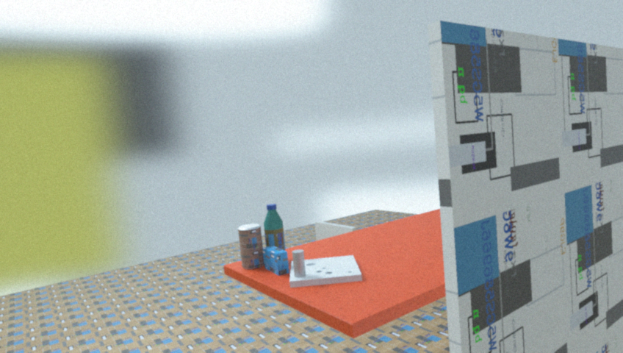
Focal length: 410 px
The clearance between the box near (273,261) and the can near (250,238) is 0.4 inches.
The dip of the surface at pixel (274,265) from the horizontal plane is 90 degrees.
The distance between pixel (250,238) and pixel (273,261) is 4.1 inches.
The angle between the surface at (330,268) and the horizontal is 2 degrees.
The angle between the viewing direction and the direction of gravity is 85 degrees.
